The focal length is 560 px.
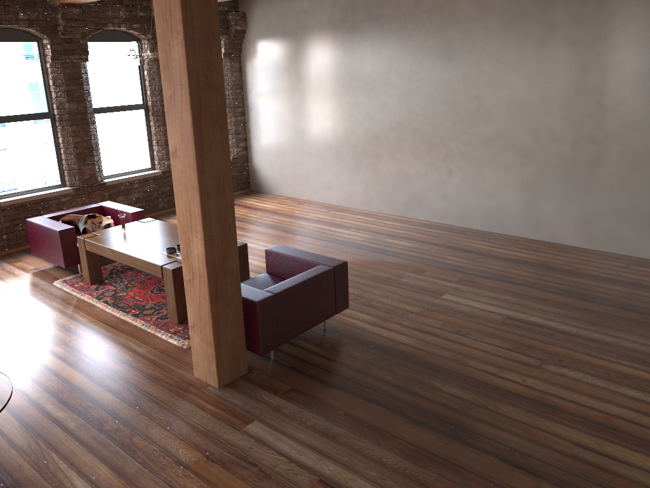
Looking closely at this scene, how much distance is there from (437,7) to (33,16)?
5.18 m

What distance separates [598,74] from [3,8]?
709 centimetres

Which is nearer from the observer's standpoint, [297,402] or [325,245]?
[297,402]

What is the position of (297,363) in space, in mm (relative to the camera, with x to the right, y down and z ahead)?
(-217, 1142, 4428)

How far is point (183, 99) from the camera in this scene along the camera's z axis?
11.8 feet

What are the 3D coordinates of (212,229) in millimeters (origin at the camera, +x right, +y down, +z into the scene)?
(-766, 80, 3846)

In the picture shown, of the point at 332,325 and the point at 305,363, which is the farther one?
the point at 332,325

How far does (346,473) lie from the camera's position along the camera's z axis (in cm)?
323

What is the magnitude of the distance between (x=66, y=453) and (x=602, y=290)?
487cm

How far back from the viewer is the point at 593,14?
6148mm

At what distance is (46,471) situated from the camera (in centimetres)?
334

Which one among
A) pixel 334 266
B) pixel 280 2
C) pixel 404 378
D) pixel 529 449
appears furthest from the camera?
pixel 280 2

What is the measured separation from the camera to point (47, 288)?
6.14 m

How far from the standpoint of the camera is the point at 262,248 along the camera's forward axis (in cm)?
719

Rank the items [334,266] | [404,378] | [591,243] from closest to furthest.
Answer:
[404,378]
[334,266]
[591,243]

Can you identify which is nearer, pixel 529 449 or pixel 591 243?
pixel 529 449

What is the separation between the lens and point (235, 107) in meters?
9.97

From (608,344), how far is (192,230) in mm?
3397

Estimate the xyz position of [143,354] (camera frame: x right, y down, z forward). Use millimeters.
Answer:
(-1506, 1127, 4657)

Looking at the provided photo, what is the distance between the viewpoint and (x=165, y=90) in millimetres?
3698

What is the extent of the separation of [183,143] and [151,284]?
9.30ft

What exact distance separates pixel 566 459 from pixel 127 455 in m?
2.62

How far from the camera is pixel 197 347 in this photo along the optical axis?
4.16 meters
